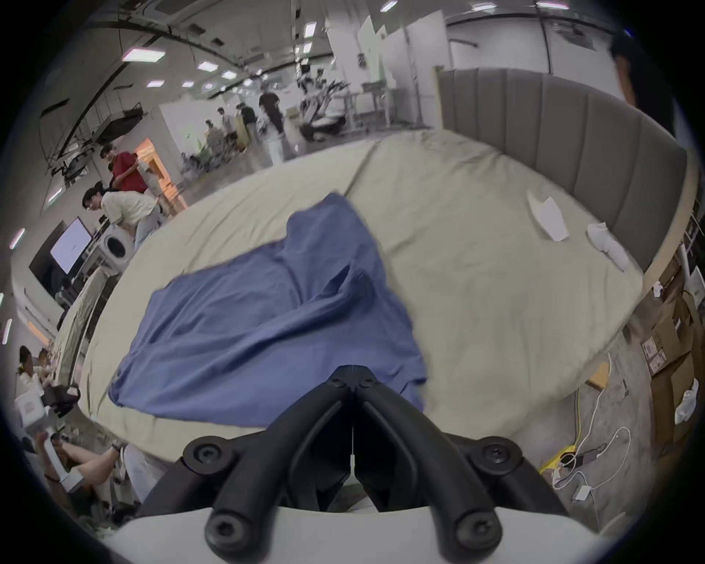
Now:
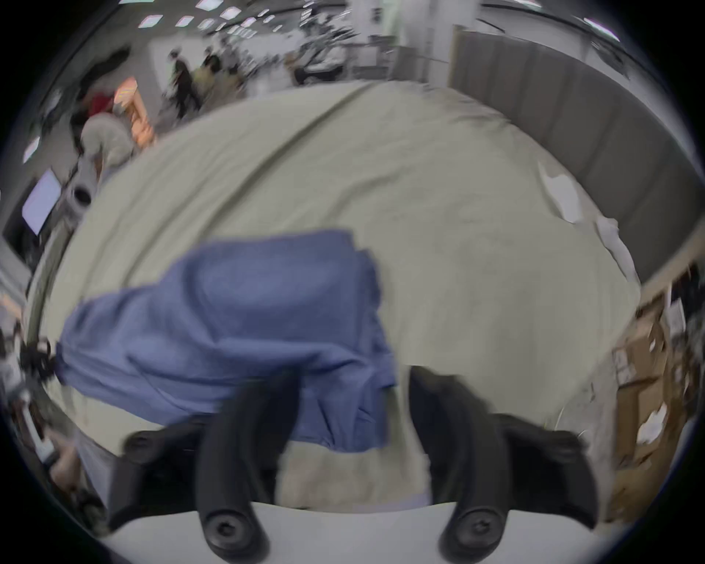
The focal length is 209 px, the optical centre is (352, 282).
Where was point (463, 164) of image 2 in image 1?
[463, 215]
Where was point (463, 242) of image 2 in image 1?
[464, 281]
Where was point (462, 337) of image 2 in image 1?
[468, 344]
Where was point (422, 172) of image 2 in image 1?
[432, 231]
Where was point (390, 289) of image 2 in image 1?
[419, 320]
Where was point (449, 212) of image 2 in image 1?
[454, 260]
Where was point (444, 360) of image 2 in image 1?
[457, 359]
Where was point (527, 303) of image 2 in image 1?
[515, 315]
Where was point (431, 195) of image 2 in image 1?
[440, 250]
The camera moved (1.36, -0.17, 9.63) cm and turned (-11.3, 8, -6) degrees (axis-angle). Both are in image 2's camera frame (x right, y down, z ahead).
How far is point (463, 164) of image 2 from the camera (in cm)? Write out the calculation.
Same point in image 1: (463, 215)
Lens distortion: too large to triangulate
Depth by eye ≈ 24.0 cm
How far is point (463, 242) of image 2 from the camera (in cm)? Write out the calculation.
Same point in image 1: (464, 281)
Lens distortion: too large to triangulate
Depth by eye ≈ 17.4 cm
